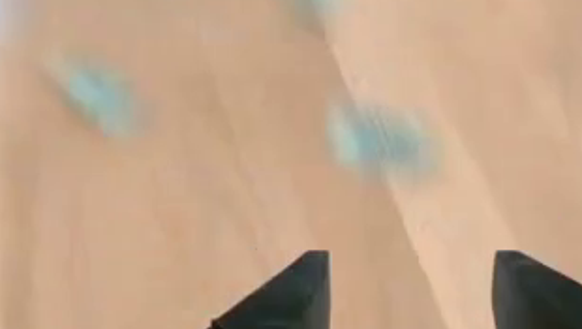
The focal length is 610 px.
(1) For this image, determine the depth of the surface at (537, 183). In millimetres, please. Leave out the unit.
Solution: 282
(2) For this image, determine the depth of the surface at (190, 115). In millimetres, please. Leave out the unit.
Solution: 337
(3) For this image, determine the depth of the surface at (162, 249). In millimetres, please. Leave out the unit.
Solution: 294
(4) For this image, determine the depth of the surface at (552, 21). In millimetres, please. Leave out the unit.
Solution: 337
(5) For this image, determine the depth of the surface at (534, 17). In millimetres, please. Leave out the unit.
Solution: 341
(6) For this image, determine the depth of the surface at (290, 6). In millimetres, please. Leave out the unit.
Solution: 374
